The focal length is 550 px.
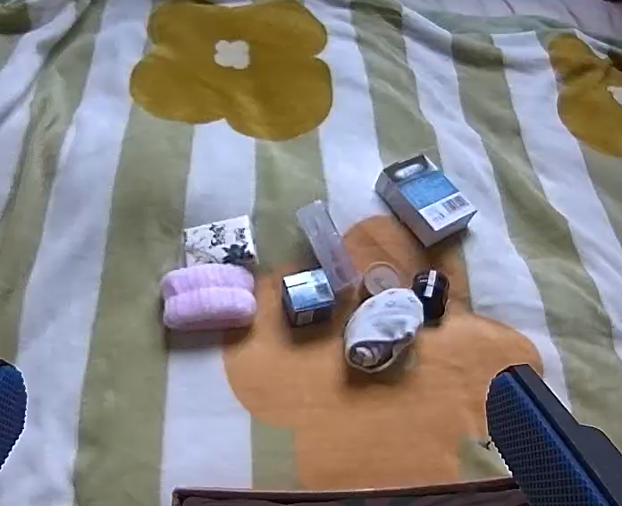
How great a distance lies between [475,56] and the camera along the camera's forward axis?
0.753 metres

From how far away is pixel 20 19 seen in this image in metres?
0.610

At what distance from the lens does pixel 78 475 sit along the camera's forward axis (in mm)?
382

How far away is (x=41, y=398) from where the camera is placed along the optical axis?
416 millimetres

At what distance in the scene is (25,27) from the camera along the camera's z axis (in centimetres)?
61.7
